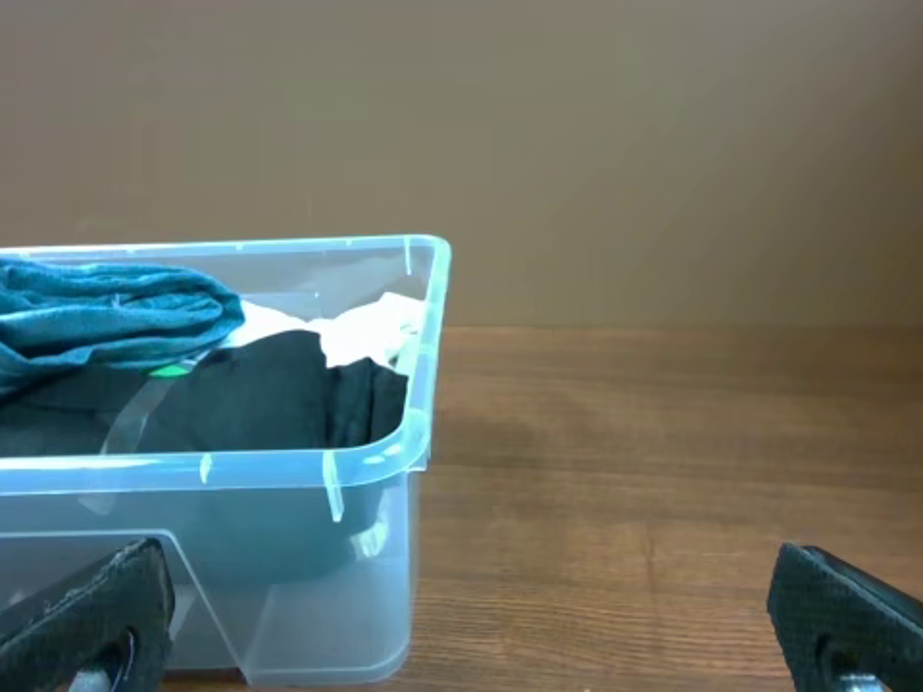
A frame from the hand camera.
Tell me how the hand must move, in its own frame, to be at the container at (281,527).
3.0 in left, 3.4 in down and 4.2 in forward.
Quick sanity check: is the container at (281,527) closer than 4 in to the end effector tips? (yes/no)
No.
